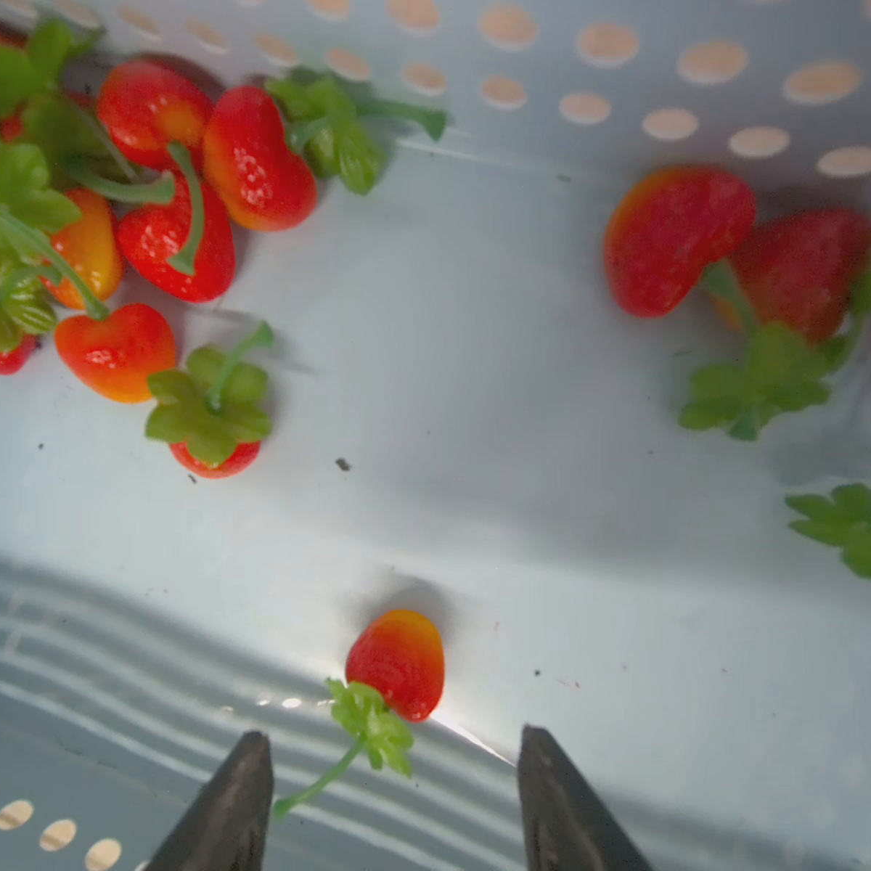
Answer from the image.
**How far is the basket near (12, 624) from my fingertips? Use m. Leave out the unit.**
0.14

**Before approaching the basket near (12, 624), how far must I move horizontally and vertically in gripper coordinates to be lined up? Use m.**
0.13 to the left, then 0.03 down

